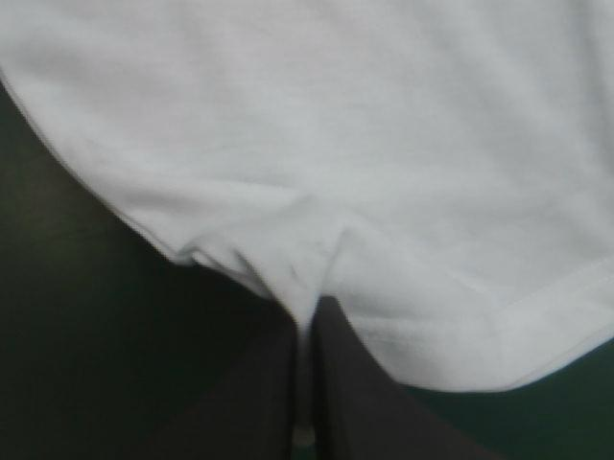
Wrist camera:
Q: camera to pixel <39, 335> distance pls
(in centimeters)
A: 14.0 cm
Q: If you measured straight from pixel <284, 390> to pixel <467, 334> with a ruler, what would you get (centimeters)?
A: 8.7 cm
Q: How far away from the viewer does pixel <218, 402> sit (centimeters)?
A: 7.2 cm
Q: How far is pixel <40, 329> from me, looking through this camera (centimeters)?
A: 14.0 cm
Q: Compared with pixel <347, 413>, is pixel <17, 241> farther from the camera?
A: yep
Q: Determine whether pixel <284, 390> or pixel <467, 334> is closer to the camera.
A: pixel <284, 390>
